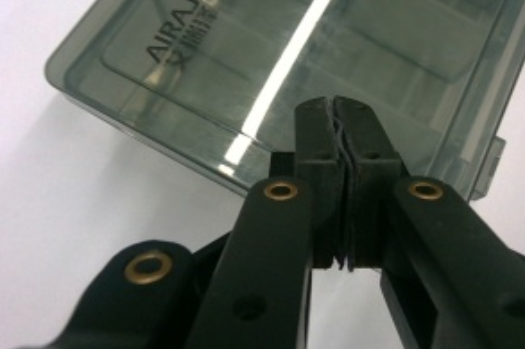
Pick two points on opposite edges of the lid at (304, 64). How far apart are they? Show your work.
Physical span ≈ 16.5 cm
Edge pixels: (49, 64), (520, 64)
Span in the image = 520 − 49 = 471 px
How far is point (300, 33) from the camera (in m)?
0.179
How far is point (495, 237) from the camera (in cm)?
6.4
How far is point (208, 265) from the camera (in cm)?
6.9
